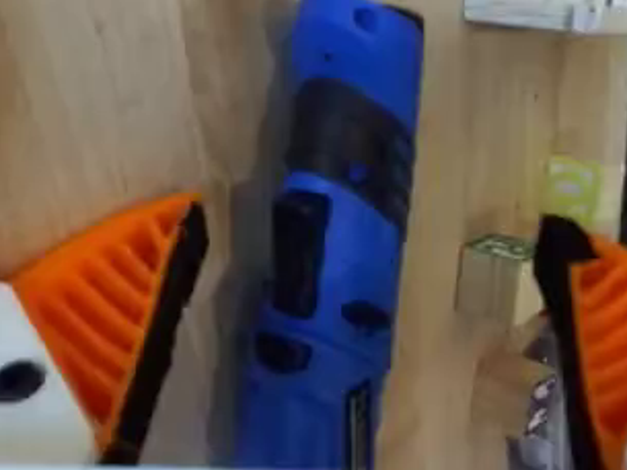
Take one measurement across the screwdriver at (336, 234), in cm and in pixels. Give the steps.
Real size: about 3.9 cm
Edge pixels: (271, 226), (402, 244)
Apparent size = sqrt((402 - 271)^2 + (244 - 226)^2) = 132 px
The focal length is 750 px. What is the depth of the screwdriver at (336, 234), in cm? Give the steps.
Depth = focal length * real size / apparent size = 750 * 3.9 / 132 = 22.2 cm
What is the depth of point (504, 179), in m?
0.345
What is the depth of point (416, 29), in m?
0.208
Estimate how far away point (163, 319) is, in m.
0.174
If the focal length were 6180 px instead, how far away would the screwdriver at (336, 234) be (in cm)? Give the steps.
Depth = focal length * real size / apparent size = 6180 * 3.9 / 132 = 182.6 cm
